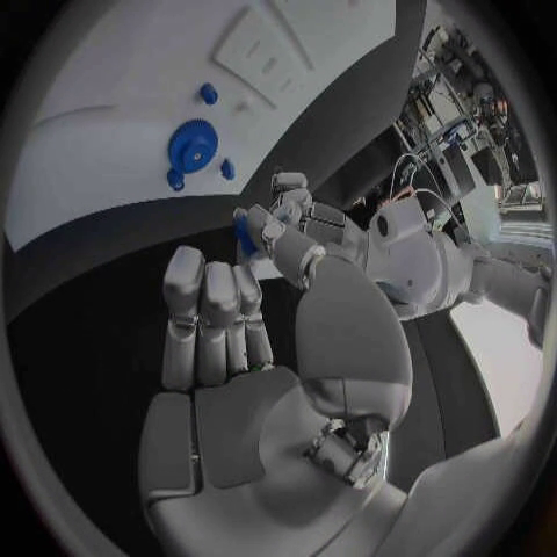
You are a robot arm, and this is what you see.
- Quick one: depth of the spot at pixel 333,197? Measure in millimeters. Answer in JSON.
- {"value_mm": 1334}
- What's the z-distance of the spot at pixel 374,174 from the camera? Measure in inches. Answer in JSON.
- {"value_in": 41.7}
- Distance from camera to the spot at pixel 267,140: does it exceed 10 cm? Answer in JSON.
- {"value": true}
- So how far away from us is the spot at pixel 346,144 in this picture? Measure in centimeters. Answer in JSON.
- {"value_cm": 38.8}
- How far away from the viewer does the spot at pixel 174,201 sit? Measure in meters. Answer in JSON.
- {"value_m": 0.217}
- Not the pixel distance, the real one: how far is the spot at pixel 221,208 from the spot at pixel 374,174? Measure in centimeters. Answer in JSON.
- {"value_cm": 134.1}
